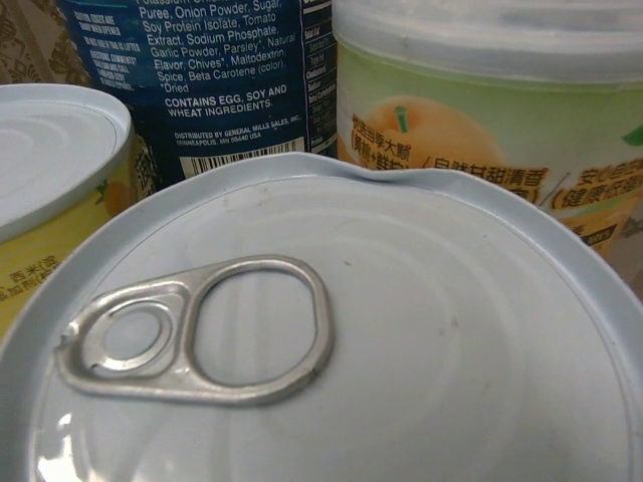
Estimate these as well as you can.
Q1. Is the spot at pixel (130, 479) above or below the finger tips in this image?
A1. below

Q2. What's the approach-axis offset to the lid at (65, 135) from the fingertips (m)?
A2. 0.019

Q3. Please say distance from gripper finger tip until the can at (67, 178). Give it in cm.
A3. 7.1

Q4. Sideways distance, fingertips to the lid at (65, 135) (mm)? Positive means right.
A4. -58

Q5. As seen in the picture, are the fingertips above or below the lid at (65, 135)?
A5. below

